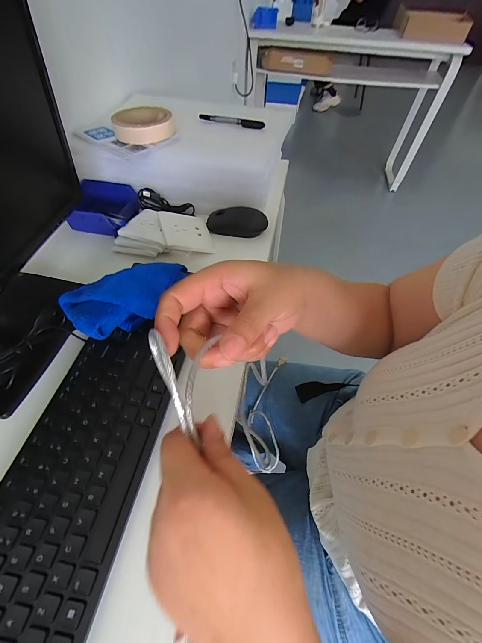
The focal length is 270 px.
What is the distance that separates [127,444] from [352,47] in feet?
6.897

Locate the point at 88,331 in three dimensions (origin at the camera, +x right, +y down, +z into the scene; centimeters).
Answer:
(-17.0, 1.3, 30.4)

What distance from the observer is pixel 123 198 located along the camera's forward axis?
20.92 inches

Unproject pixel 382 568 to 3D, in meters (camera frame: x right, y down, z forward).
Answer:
(0.100, 0.176, 0.183)

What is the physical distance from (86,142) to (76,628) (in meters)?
0.657

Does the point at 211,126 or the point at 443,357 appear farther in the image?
the point at 211,126

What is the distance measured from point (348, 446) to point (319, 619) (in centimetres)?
26.2

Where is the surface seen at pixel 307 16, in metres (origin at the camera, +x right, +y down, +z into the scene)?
(0.438, -1.995, 1.941)

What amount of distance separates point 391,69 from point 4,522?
7.817 ft

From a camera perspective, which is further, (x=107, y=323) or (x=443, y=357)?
(x=107, y=323)

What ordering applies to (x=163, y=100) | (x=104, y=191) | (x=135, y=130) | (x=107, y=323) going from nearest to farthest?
(x=107, y=323), (x=135, y=130), (x=104, y=191), (x=163, y=100)

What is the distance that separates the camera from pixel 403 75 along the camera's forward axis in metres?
1.656

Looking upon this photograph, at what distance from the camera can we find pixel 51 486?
244 mm

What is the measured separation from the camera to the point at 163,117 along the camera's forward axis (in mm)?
532

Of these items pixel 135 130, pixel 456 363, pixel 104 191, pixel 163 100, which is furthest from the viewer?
pixel 163 100

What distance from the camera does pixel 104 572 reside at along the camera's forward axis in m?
0.213

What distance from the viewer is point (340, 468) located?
27.7 cm

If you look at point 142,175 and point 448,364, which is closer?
point 448,364

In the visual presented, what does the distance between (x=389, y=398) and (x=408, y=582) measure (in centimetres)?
12.7

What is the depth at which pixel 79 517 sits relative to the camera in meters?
0.232

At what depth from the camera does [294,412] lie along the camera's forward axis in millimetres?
513

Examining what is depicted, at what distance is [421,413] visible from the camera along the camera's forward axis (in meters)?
0.204

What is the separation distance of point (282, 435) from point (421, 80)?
2.229m
